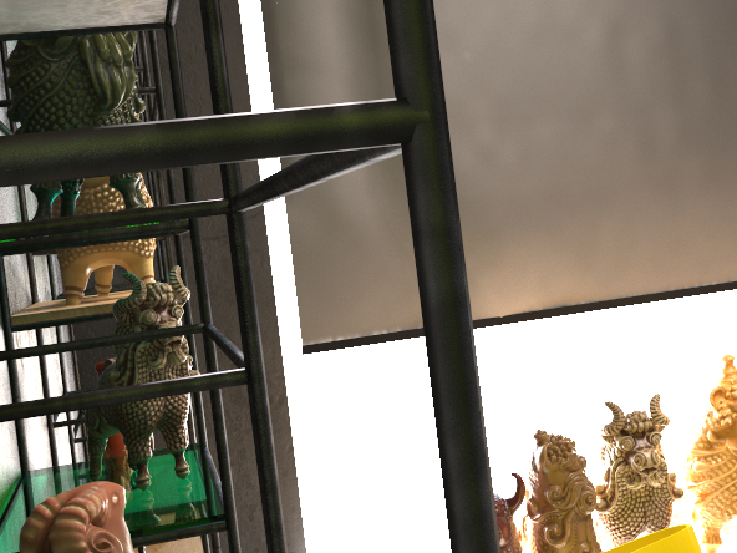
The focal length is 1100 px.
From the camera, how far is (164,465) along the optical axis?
1577 mm

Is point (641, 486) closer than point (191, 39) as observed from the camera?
Yes

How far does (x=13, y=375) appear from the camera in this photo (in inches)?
65.2

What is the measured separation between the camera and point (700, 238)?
388cm

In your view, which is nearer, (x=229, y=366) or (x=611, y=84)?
(x=229, y=366)

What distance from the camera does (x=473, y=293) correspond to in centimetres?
370

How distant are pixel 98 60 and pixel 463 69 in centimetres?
249

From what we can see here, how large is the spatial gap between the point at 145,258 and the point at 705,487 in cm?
204

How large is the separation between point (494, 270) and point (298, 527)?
106 cm

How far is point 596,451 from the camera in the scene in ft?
13.5

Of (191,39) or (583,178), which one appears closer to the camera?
(191,39)

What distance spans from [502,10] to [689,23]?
0.71 meters

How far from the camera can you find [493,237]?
12.1ft

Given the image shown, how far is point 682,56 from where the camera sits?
3.85 metres

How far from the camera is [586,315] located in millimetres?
4093

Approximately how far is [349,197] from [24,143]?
3381 millimetres

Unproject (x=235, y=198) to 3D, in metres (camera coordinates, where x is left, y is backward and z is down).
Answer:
(0.08, -0.67, -0.05)

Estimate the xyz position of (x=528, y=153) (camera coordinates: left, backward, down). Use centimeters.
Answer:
(-55, -373, -42)

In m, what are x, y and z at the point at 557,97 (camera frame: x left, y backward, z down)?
(-0.65, -3.76, -0.62)

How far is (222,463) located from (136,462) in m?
0.24

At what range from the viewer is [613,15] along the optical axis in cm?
380

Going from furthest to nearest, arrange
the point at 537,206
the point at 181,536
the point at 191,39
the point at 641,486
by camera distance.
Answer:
1. the point at 537,206
2. the point at 191,39
3. the point at 641,486
4. the point at 181,536

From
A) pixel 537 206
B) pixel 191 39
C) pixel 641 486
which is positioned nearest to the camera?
pixel 641 486
